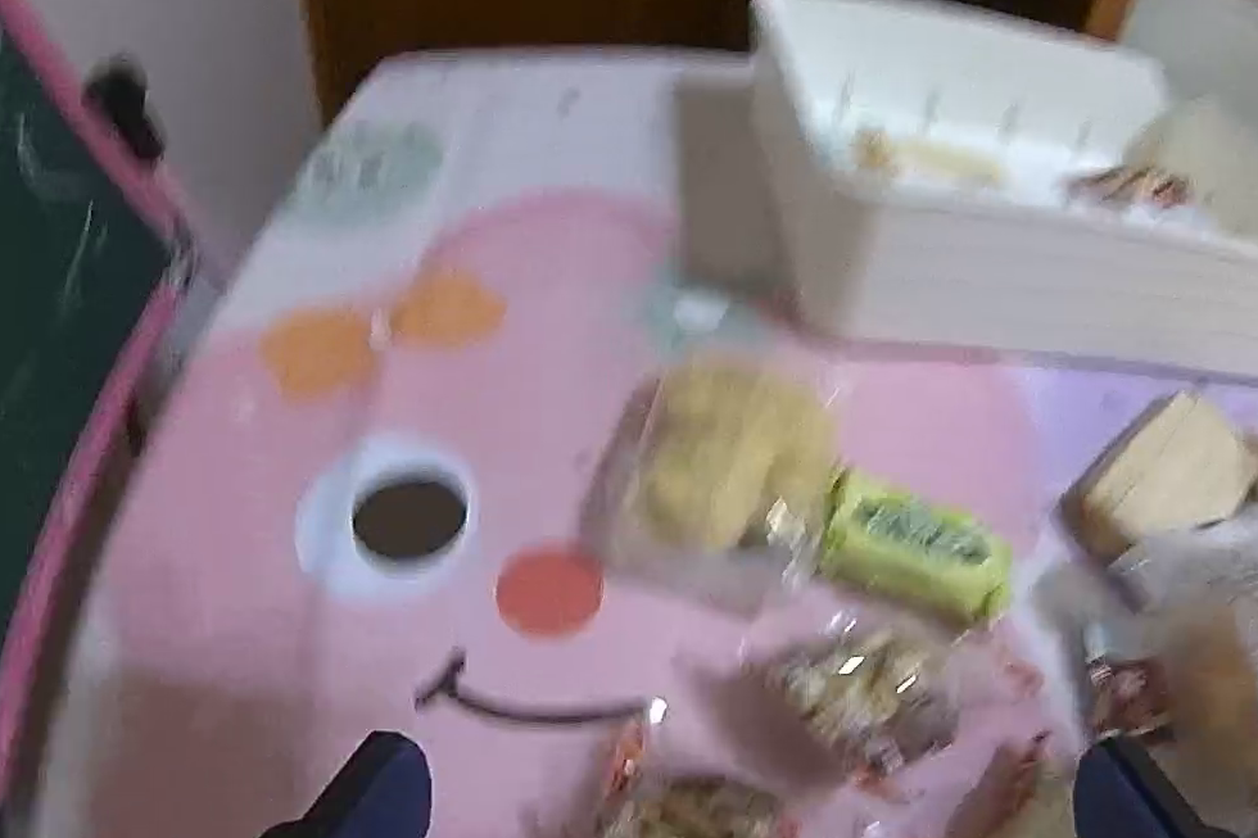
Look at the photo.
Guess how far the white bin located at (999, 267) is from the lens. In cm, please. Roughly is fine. Maybe 29 centimetres.
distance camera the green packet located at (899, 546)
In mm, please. The camera is 243 millimetres from the green packet located at (899, 546).
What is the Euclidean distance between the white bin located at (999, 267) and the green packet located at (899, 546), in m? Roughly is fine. It's about 0.13 metres.
